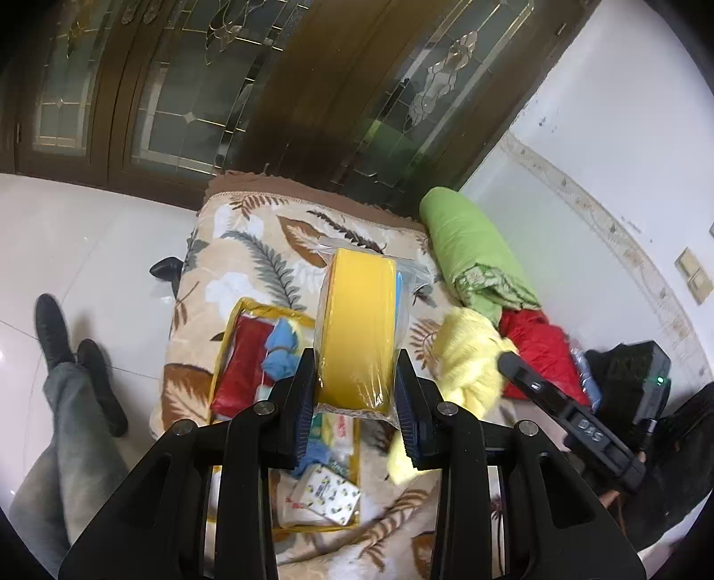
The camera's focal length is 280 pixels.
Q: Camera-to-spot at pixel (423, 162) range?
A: Approximately 1.12 m.
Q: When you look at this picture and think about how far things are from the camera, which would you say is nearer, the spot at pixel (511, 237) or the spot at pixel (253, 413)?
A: The spot at pixel (253, 413).
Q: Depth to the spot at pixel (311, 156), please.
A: Approximately 1.01 m.
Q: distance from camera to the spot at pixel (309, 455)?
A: Approximately 0.27 m.
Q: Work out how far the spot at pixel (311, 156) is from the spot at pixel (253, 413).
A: Approximately 1.12 m.
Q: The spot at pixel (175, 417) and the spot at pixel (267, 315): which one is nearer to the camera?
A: The spot at pixel (175, 417).
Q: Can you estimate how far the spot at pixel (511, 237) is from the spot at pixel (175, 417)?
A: Approximately 1.23 m.
